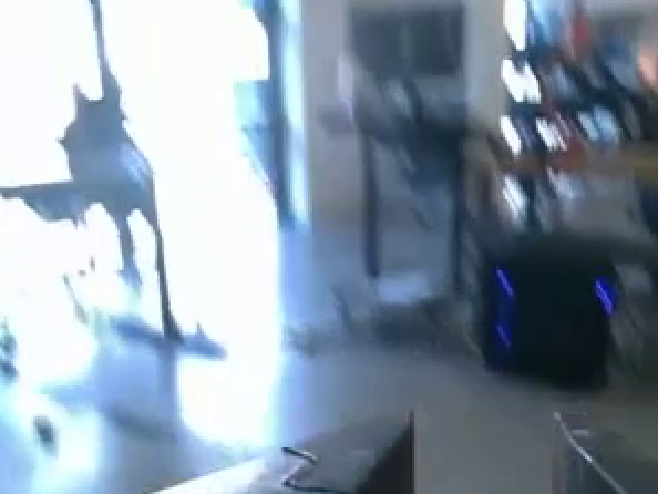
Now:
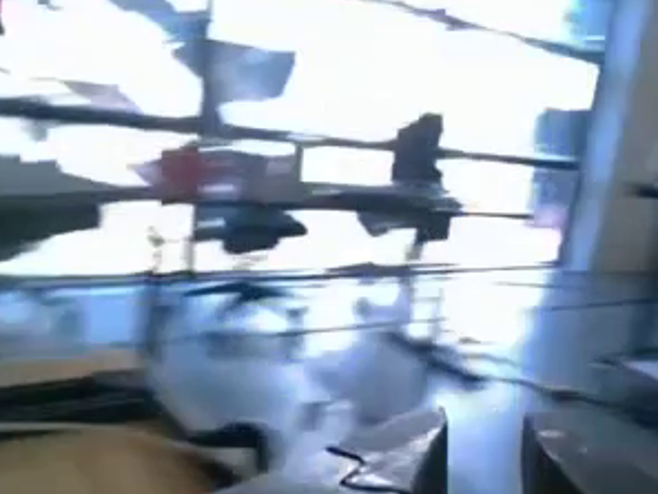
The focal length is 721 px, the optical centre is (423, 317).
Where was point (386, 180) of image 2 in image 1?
[68, 170]
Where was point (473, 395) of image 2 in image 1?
[222, 367]
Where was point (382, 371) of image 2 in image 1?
[121, 368]
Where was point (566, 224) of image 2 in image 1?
[276, 178]
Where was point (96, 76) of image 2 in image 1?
out of view
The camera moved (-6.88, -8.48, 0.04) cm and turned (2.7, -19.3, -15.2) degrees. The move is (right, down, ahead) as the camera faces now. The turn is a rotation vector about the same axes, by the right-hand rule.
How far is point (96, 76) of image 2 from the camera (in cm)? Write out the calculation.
Same point in image 1: out of view, so can't triangulate
Estimated depth ≈ 325.0 cm
